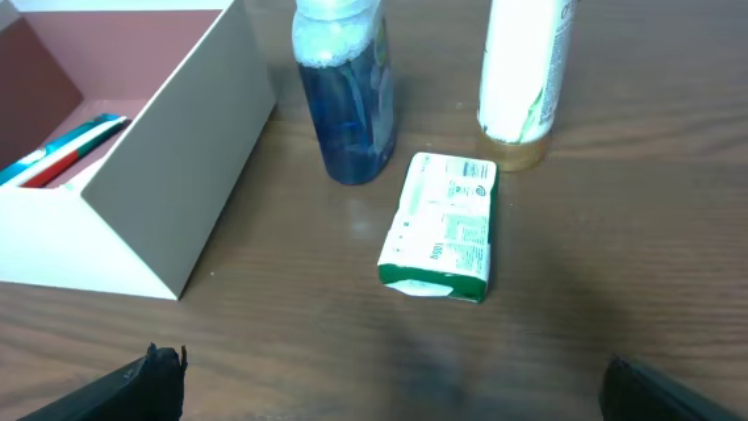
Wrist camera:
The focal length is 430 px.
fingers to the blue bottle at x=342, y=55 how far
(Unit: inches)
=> 7.0
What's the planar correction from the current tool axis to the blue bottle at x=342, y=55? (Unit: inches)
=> 1.0 left, then 2.4 up
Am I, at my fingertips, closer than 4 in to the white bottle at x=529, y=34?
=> no
